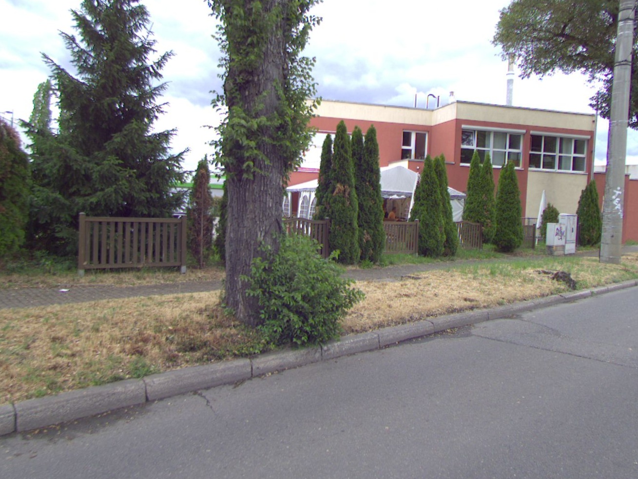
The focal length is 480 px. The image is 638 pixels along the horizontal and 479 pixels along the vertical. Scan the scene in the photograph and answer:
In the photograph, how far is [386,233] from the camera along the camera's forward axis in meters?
12.9

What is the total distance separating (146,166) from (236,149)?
6034mm

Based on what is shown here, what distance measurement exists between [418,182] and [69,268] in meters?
10.4

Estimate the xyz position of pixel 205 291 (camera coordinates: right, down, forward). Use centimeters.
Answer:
(-167, 74, 709)

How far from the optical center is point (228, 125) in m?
5.08

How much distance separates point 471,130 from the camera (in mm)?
30898

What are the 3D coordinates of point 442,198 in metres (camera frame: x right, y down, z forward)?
(3.89, -1.27, 15.52)

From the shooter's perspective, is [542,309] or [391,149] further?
[391,149]

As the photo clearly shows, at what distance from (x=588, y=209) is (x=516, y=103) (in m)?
6.48

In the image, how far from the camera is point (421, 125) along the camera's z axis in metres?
27.5

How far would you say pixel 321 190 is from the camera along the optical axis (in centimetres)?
1253

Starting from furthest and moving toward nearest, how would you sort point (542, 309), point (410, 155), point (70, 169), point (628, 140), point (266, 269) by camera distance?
point (410, 155)
point (628, 140)
point (70, 169)
point (542, 309)
point (266, 269)

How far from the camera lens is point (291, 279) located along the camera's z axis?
526 cm

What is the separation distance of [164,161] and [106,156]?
112 cm

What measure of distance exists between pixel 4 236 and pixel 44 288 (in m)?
1.20

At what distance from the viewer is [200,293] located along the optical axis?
677 centimetres

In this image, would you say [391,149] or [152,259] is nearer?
[152,259]

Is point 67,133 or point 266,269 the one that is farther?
point 67,133

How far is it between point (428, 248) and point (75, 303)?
35.8 feet

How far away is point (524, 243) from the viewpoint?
18.7 meters

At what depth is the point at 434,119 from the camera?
90.5ft

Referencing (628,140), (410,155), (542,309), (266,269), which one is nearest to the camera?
(266,269)

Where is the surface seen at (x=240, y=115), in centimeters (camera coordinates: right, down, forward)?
(-82, -123, 493)
